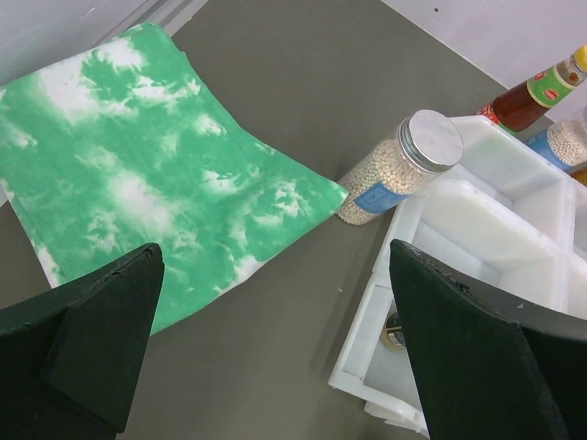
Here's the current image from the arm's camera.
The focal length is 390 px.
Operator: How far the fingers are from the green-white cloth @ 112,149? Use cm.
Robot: 26.4cm away.
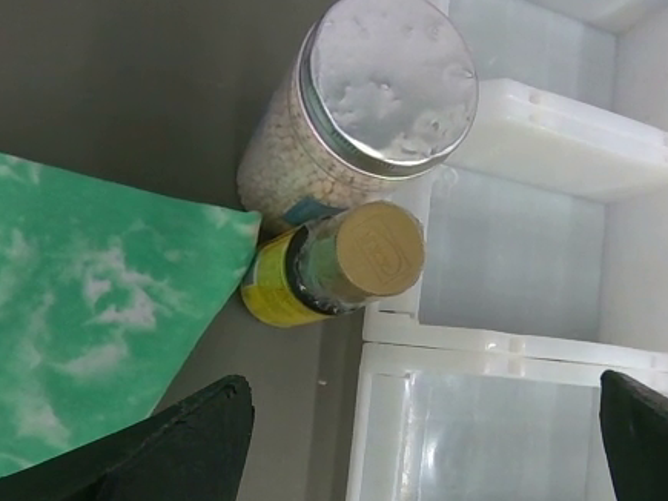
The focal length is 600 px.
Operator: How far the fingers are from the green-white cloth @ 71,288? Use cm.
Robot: 16.8cm away.
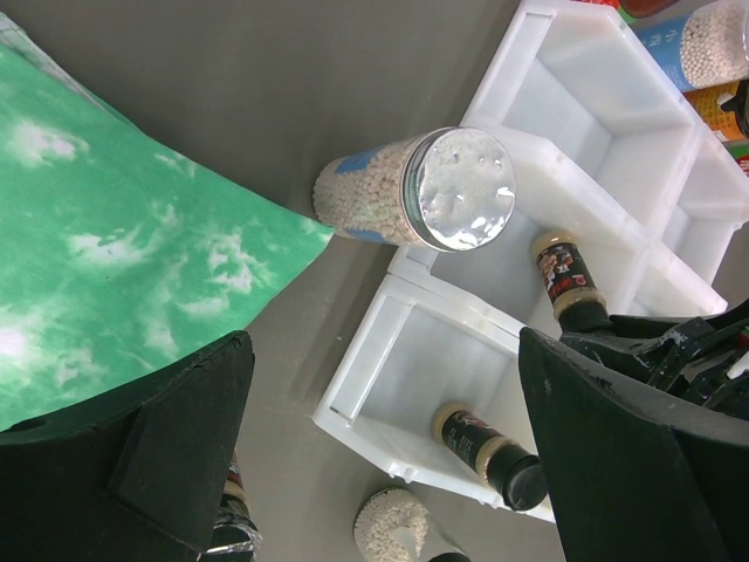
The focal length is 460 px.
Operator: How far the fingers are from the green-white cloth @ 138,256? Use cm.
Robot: 18.4cm away.
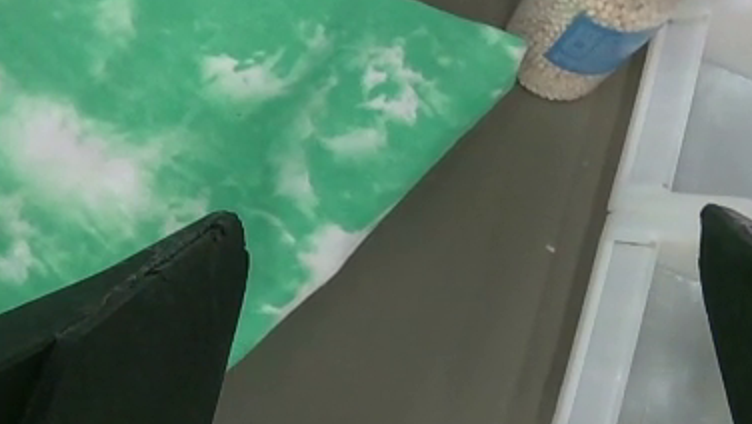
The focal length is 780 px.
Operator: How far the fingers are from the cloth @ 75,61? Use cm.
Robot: 25.7cm away.
